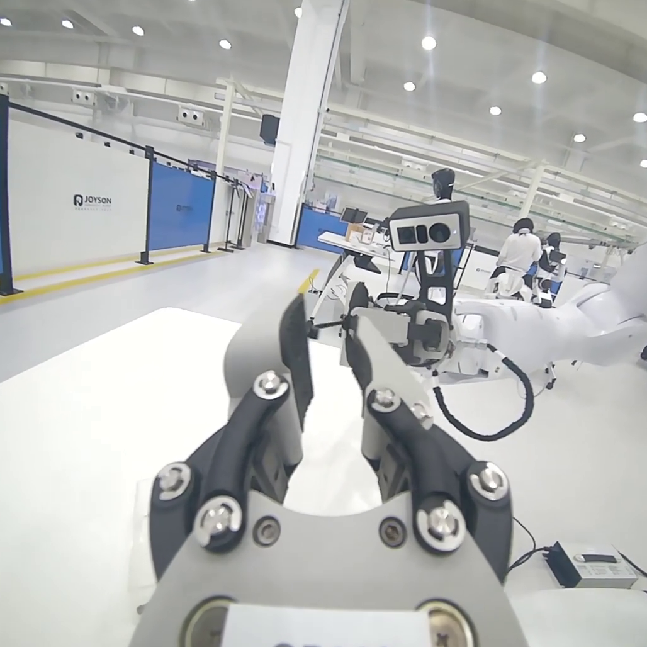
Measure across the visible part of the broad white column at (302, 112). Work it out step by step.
Actual size ≈ 58.3 cm
Edges: (281, 108), (321, 117)
Size in the image = √((321 − 281)² + (117 − 108)²) = 41 px
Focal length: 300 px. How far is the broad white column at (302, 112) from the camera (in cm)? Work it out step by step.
Distance from the camera = focal length × actual size ÷ size in the image = 300 × 58.3 ÷ 41 = 426.6 cm
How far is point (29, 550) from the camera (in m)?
0.211
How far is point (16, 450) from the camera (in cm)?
28.2
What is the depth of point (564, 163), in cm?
474.7
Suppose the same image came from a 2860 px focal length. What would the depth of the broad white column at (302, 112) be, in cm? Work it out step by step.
Distance from the camera = focal length × actual size ÷ size in the image = 2860 × 58.3 ÷ 41 = 4066.8 cm
